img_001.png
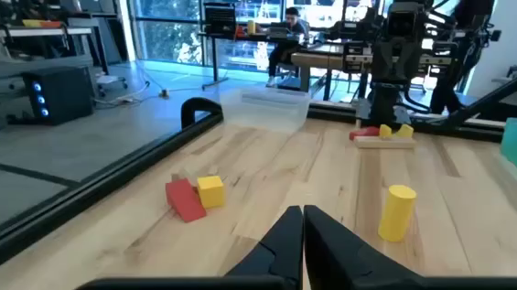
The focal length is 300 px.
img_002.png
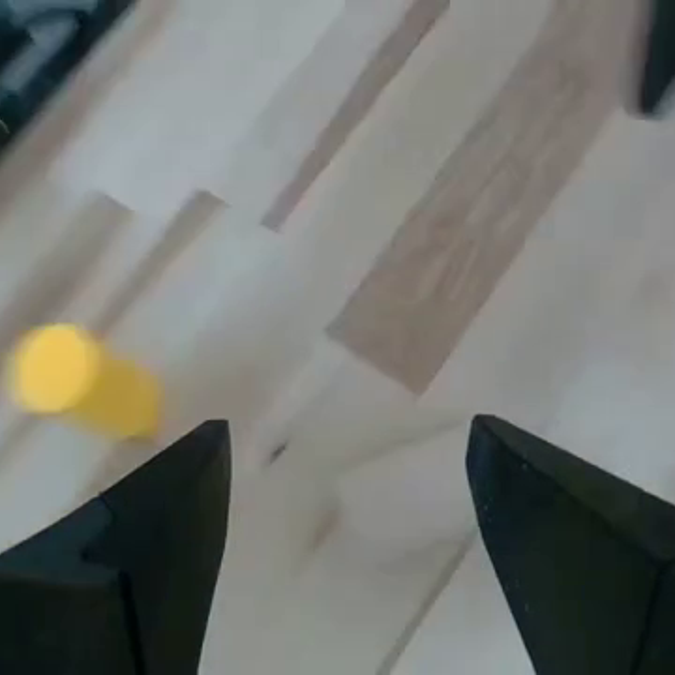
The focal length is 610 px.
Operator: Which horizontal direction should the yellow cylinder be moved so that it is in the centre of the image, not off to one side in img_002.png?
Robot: Right.
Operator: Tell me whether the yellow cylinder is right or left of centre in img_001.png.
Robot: Right.
